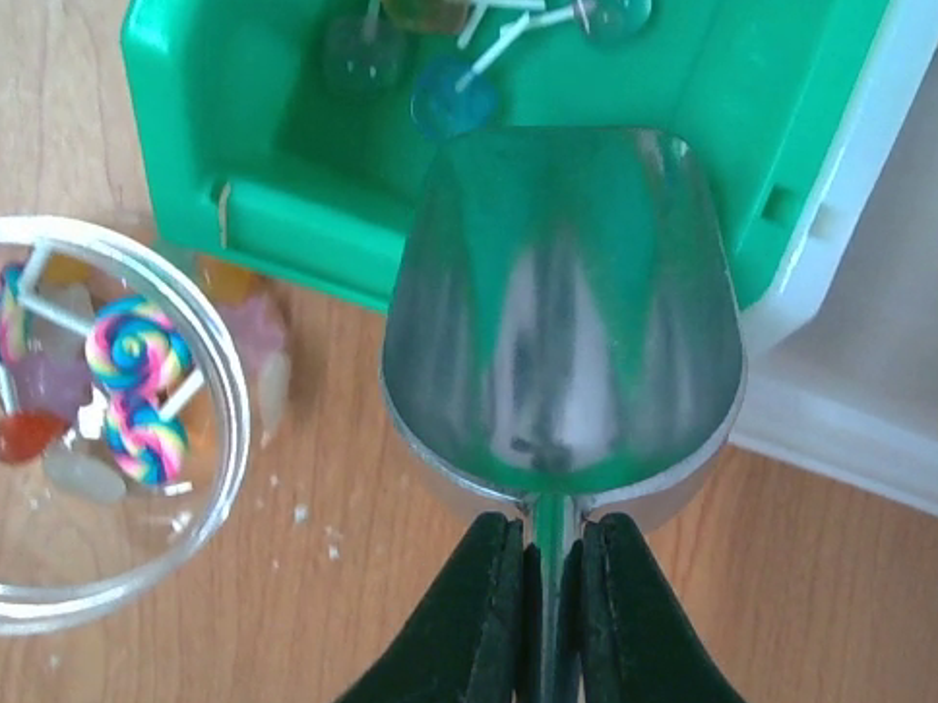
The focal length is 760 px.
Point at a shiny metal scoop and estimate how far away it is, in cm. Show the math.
Position in the image: (562, 368)
Edges: (407, 437), (723, 437)
Size in pixels = 723 − 407 = 316 px
Real size ≈ 4.5 cm
Depth = focal length × real size ÷ size in pixels = 760 × 4.5 ÷ 316 = 10.8 cm
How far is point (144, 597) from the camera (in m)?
0.22
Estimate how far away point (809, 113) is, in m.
0.14
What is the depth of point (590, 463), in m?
0.10
